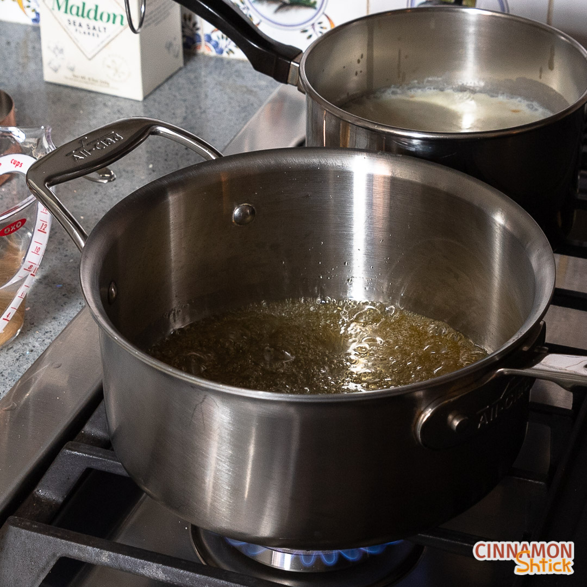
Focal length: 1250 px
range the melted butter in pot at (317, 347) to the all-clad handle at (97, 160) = 167 mm
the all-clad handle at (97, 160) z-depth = 640 mm
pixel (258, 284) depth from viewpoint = 739 mm
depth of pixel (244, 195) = 692 mm
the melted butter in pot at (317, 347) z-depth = 710 mm
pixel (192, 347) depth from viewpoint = 707 mm
